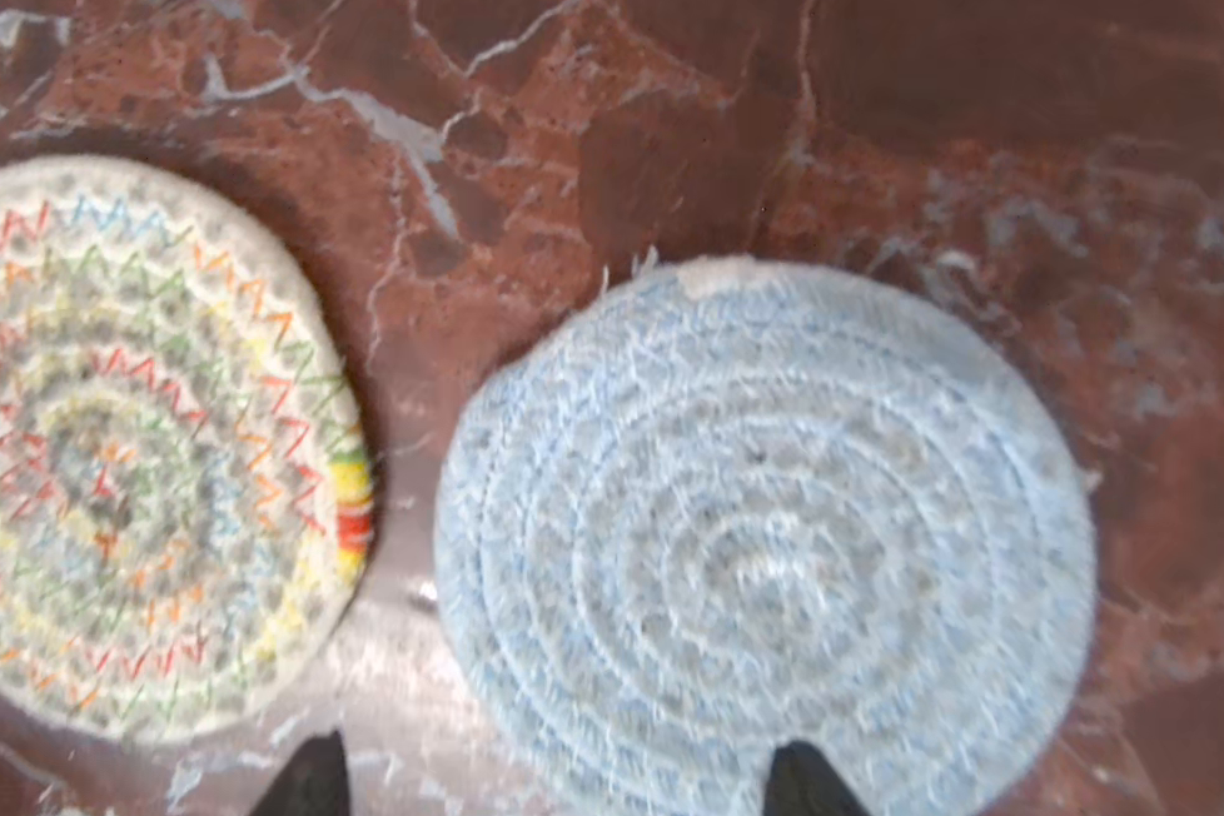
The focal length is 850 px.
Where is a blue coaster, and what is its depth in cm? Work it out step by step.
Pixel: (760, 566)
Edge pixels: (519, 758), (1024, 381)
Span in the image = √((1024 − 519)² + (758 − 381)²) = 630 px
Physical span ≈ 10.6 cm
Depth = focal length × physical span ÷ span in the image = 850 × 10.6 ÷ 630 = 14.3 cm
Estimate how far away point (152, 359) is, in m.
0.154
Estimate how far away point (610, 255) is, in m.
0.144
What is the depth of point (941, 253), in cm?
13.5
